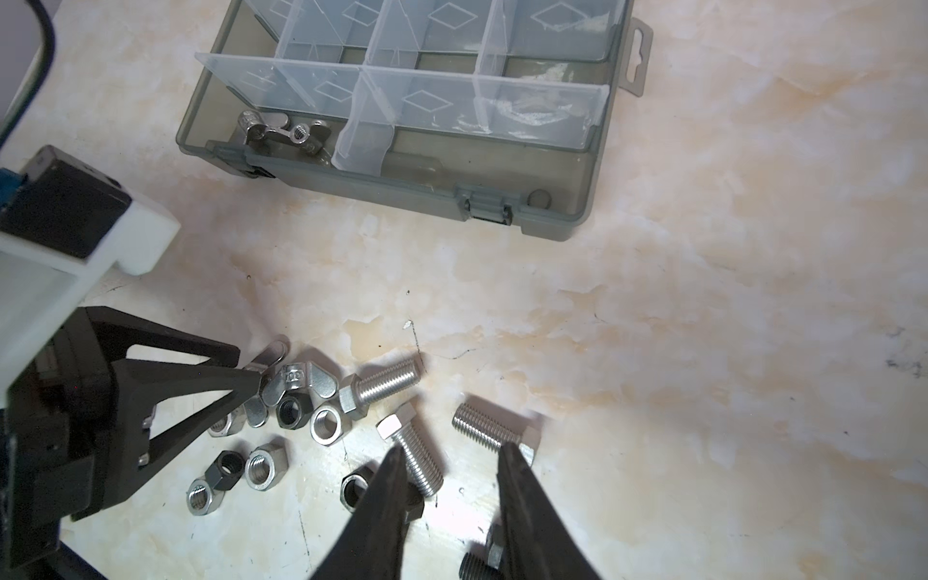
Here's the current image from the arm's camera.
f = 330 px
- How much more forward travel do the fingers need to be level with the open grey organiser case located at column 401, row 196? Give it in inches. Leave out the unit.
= 5.6
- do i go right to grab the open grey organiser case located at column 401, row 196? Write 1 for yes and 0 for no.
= 0
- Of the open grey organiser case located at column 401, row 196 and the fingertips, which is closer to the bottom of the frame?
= the fingertips
